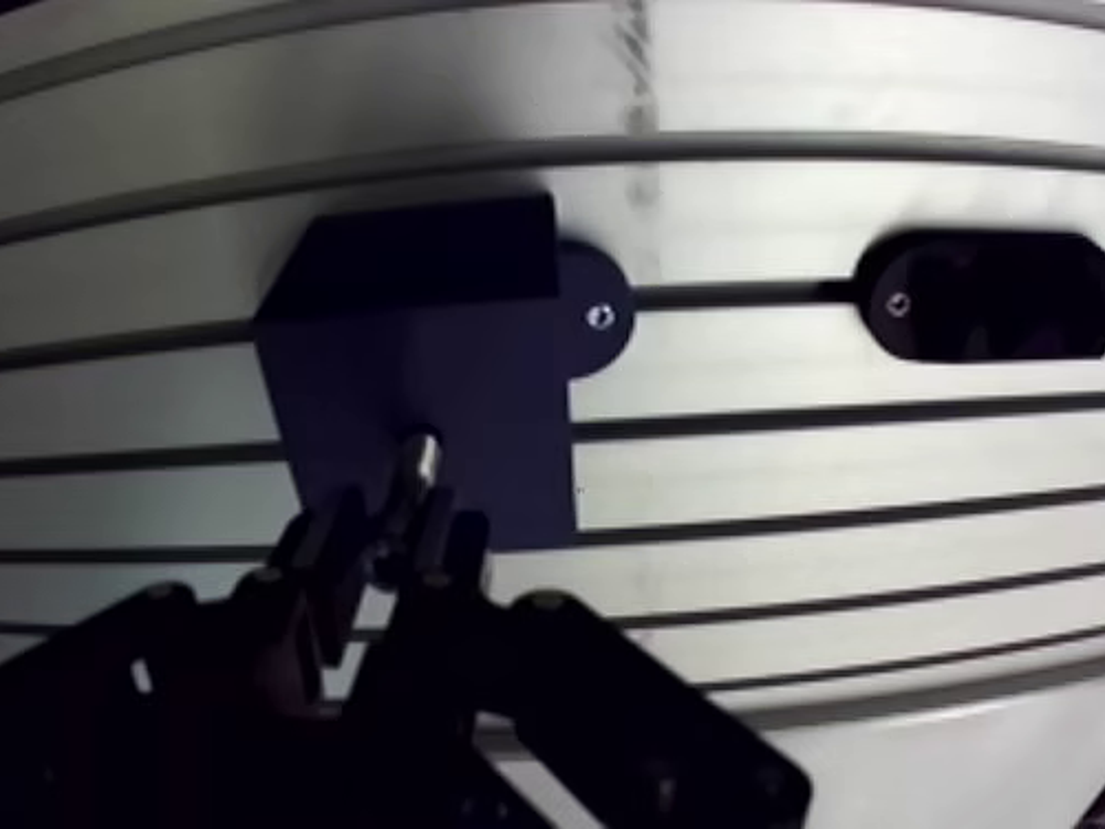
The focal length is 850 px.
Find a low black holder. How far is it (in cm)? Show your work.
Pixel: (437, 318)
Endpoints: (256, 313), (568, 382)
Apparent size = √((568 - 256)² + (382 - 313)²) = 320 px
True size ≈ 7.8 cm
Depth = focal length × true size / apparent size = 850 × 7.8 / 320 = 20.7 cm
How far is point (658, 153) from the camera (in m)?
0.241
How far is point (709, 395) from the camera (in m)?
0.286
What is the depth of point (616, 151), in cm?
24.2
